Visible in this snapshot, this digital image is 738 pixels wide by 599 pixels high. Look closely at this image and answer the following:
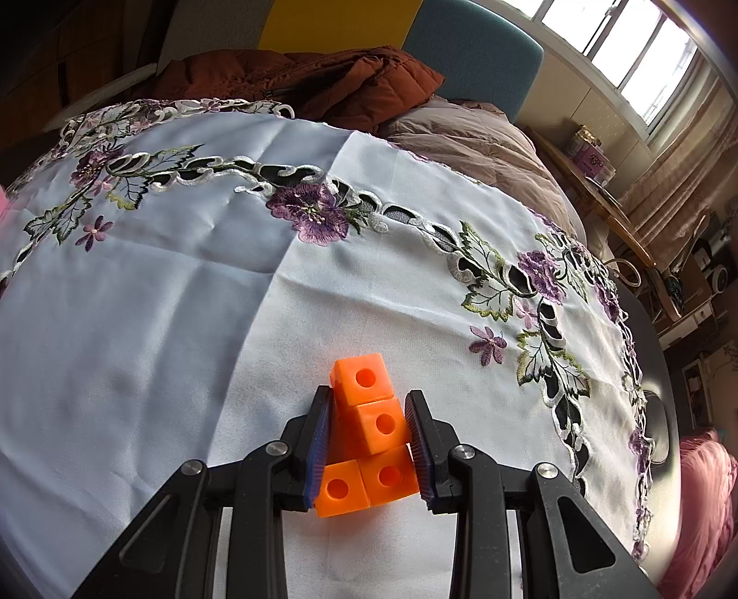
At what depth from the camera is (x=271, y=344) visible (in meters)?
0.123

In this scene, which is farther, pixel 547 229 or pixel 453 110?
pixel 453 110

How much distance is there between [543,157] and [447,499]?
0.996 metres

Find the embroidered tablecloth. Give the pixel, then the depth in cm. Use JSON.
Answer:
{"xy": [185, 300], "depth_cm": 11.8}

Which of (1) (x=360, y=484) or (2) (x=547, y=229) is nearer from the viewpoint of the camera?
(1) (x=360, y=484)

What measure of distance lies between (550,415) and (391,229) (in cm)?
16.8

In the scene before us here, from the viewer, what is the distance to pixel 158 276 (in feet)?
0.385

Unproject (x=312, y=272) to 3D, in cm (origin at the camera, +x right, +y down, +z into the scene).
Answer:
(-2.9, -2.7, 14.9)

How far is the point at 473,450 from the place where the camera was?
7.7 centimetres

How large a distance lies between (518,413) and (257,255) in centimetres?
17.7

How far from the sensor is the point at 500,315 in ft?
0.593

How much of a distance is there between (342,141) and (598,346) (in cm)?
32.0

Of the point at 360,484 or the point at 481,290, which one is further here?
the point at 481,290

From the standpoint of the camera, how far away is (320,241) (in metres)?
0.161

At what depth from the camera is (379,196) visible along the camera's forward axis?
201 mm

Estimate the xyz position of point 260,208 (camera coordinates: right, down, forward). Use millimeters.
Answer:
(-67, -73, 160)

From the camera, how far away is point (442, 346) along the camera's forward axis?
0.506 ft

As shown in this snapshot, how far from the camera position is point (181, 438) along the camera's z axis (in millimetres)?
90
